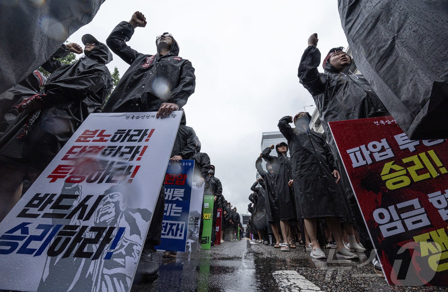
1. does the camera sit more than 4.6 ft from the protester in black raincoat at (149,96)
Yes or no?
yes
2. Which of the black rain poncho at (338,99) or the black shoe at (148,265) is the shorter distance from the camera?
the black shoe
3. which is deeper the point at (71,242) or the point at (361,134)
the point at (361,134)
4. Q: distance between the black shoe at (148,265) and the point at (110,182)? Round it.
approx. 2 ft
5. distance from camera to the point at (110,182)? Round it.
approx. 4 ft
6. The point at (95,83) is less than 11 ft from camera, true? Yes or no?
yes
7. Tell me how far it is between the black rain poncho at (338,99) and the protester in black raincoat at (149,96). Round it.
approx. 5 ft
